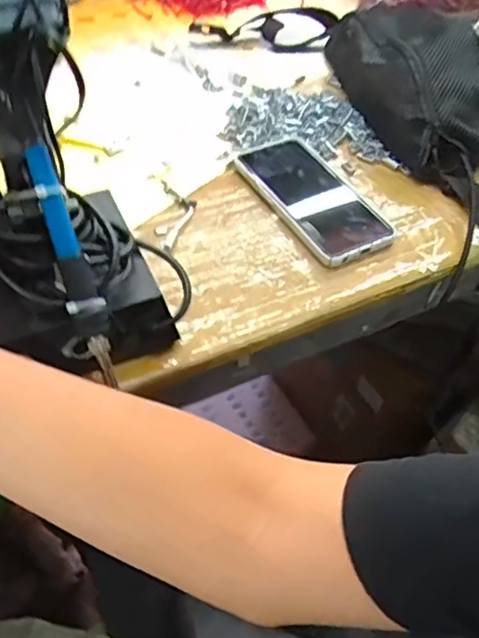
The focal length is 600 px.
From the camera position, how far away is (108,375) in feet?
1.290

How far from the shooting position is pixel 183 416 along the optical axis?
27.3 centimetres

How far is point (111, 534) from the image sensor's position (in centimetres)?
25.9

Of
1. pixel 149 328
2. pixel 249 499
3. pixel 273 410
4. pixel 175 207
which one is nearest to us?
pixel 249 499

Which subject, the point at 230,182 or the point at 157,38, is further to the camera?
the point at 157,38

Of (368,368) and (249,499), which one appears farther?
(368,368)

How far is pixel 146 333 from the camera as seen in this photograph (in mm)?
433

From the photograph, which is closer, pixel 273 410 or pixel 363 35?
pixel 363 35

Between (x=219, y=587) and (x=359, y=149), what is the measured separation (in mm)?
491

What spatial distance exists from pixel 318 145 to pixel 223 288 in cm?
21.7

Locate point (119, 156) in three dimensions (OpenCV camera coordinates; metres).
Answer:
(-0.117, -0.158, 0.594)

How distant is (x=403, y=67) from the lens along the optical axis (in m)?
0.600

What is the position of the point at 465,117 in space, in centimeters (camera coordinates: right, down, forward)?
(22.5, -20.0, 59.7)

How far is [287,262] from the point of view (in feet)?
1.698

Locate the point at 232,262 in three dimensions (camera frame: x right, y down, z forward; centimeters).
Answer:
(-0.6, -4.8, 51.7)

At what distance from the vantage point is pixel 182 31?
759 mm

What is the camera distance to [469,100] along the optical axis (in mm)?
610

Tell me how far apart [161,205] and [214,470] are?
35.5cm

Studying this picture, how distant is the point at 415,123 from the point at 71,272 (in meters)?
0.377

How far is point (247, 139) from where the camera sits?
623 mm

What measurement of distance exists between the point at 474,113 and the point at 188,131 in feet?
0.953

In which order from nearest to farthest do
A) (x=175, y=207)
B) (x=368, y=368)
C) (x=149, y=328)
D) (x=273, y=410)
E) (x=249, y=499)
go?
1. (x=249, y=499)
2. (x=149, y=328)
3. (x=175, y=207)
4. (x=368, y=368)
5. (x=273, y=410)

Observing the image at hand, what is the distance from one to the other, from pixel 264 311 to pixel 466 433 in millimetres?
465
